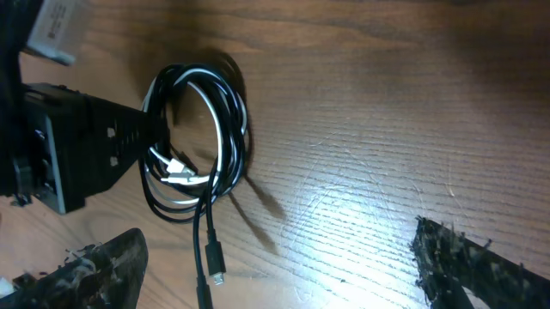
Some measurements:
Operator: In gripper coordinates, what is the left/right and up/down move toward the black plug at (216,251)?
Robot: The gripper should go 1.6 in to the left and 3.2 in down.
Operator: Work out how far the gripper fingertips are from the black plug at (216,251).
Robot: Looks like 4.9 in.
